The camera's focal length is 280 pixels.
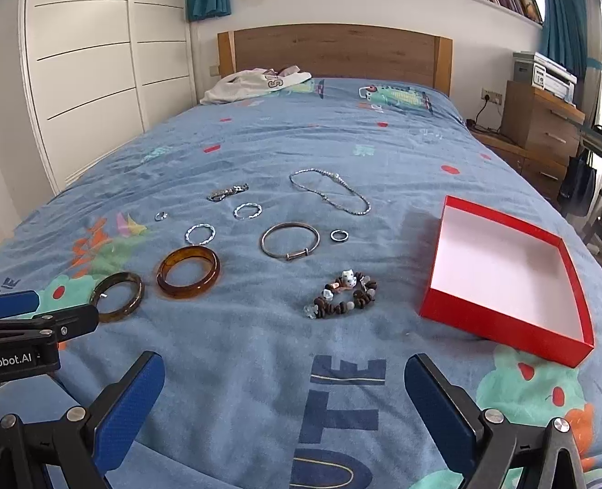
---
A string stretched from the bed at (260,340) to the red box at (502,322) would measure 8.6 in.
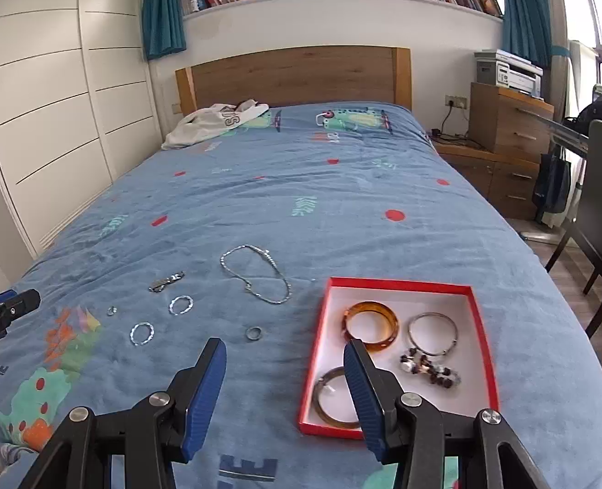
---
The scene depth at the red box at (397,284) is 14.3 in.
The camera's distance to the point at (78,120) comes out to 42.2 in.
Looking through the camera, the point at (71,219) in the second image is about 43.5 in away.
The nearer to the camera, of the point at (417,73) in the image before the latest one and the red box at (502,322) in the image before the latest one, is the red box at (502,322) in the image before the latest one.
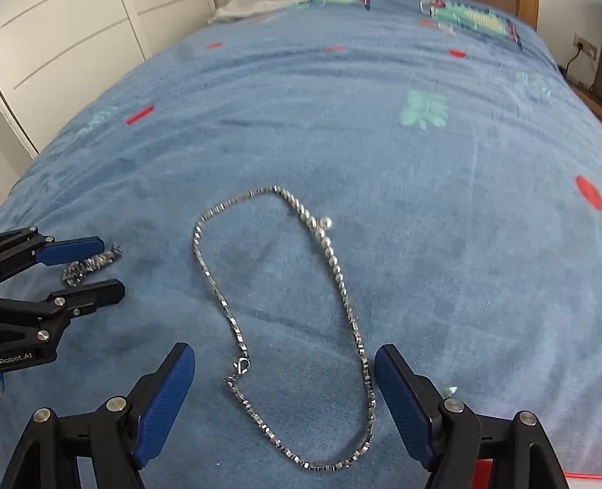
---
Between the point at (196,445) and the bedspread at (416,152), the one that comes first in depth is the point at (196,445).
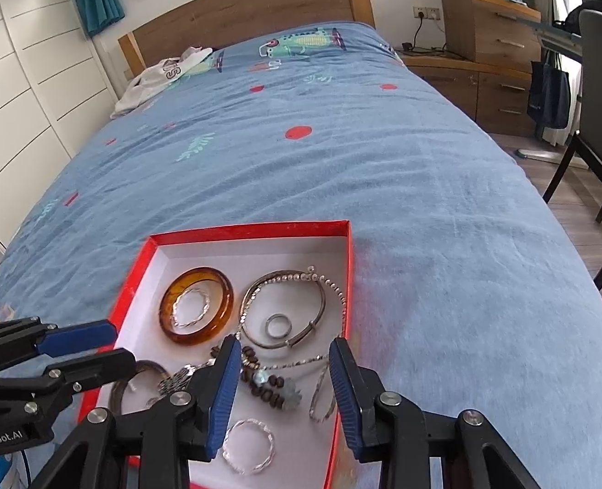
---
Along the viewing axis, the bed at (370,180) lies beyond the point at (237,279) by 2.2 in.
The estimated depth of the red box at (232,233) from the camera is 9.7 in.
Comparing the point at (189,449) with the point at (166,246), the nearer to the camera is the point at (189,449).
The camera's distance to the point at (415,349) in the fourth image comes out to 6.7 in.
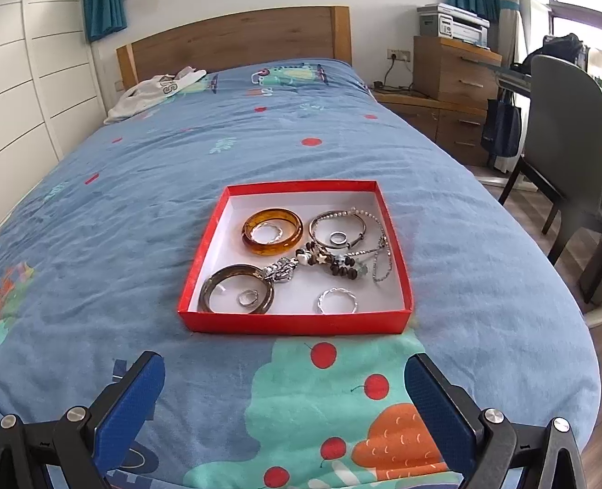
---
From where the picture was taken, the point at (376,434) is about 6.6 in away.
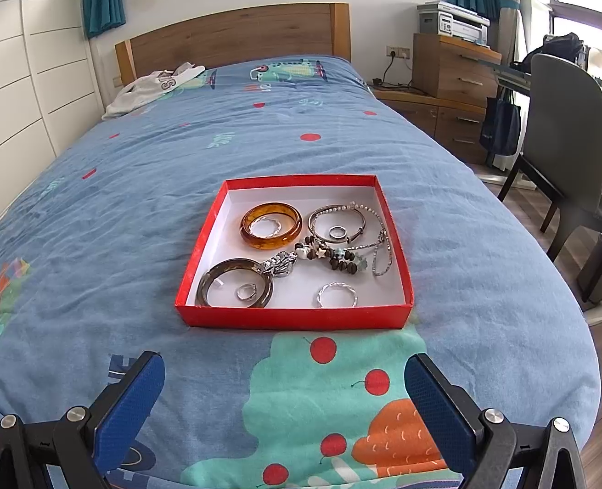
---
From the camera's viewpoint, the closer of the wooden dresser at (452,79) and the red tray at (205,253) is the red tray.
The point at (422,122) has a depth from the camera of 60.0 in.
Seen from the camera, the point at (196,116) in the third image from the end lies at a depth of 25.0 in.
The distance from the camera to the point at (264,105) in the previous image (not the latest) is 35.8 in.
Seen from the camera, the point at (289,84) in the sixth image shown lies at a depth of 46.6 in.
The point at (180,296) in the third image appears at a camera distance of 5.8 in.
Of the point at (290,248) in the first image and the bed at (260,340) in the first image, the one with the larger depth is the point at (290,248) in the first image.
